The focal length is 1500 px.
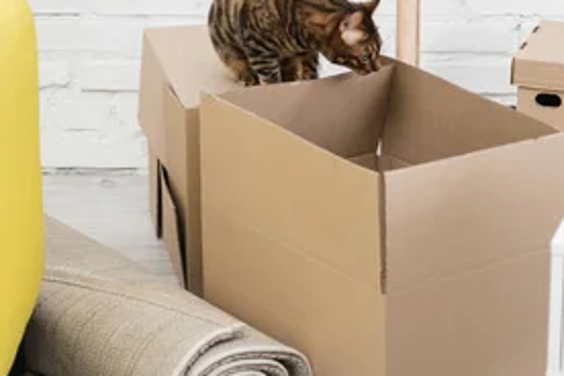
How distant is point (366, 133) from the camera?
237 cm

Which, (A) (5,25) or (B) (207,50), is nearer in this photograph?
(A) (5,25)

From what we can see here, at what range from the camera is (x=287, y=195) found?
2.05 m

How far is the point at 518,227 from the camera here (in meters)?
1.99

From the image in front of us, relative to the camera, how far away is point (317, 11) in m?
2.31

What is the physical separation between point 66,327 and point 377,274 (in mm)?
500

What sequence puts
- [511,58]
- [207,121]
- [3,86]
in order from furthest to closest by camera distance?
1. [511,58]
2. [207,121]
3. [3,86]

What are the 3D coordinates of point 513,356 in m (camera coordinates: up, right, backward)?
(-0.23, 0.32, -2.08)

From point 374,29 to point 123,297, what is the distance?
1.81ft

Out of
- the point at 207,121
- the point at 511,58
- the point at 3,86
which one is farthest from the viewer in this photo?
the point at 511,58

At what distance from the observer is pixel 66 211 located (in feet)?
9.37

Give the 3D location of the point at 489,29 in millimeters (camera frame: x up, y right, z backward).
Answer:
(316, 414, -2985)

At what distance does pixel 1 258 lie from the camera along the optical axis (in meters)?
1.82

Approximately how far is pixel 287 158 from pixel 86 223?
2.78 ft

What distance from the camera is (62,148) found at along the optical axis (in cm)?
310

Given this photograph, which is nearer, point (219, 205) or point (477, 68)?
point (219, 205)

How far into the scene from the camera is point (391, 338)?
193 centimetres

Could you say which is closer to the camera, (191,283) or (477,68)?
(191,283)

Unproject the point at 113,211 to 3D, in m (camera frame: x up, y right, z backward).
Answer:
(-0.04, -0.32, -2.85)

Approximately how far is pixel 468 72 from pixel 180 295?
3.42ft

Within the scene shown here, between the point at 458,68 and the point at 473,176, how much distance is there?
1115 mm

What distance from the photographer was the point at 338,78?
2.28 m

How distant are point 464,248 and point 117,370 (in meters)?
0.50
